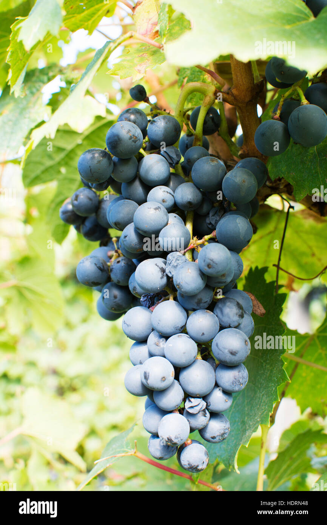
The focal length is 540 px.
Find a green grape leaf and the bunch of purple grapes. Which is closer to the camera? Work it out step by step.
Green grape leaf: pixel (258, 371), depth ≈ 27.4 cm
Bunch of purple grapes: pixel (170, 270), depth ≈ 22.3 cm
Depths: 22.3 < 27.4
Closer: bunch of purple grapes
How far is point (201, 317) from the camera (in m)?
0.220
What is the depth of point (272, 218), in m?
0.352
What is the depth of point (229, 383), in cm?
22.2
